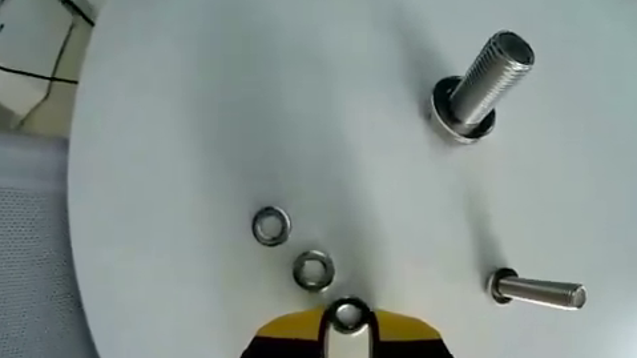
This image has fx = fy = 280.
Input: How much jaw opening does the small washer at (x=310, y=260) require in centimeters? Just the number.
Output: 2.0
